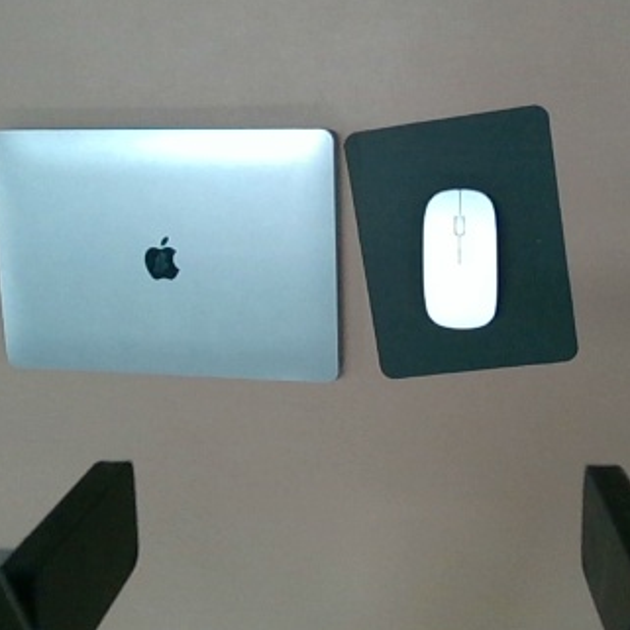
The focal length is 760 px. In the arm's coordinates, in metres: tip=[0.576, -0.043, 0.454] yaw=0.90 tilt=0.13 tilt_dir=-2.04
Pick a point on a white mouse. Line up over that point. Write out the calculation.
White mouse: at (460, 222)
Where the gripper would land: (464, 232)
Offset right in the picture ≈ -0.003 m
Offset up in the picture ≈ 0.008 m
Picture right, in the arm's axes = (cos(yaw), sin(yaw)) = (cos(0.90), sin(0.90)) = (0.622, 0.783)
Picture up, in the arm's axes = (-sin(yaw), cos(yaw)) = (-0.783, 0.622)
Move = offset right * picture right + offset up * picture up = -0.003 * (0.622, 0.783) + 0.008 * (-0.783, 0.622) = (-0.008, 0.003) m
Goal = tip + move = (0.576, -0.043) + (-0.008, 0.003) = (0.568, -0.040) m
Distance to move = sqrt((-0.008)^2 + 0.003^2) = 0.009 m
Lined up before the move (within 0.02 m)? 0.009 < 0.02, so yes
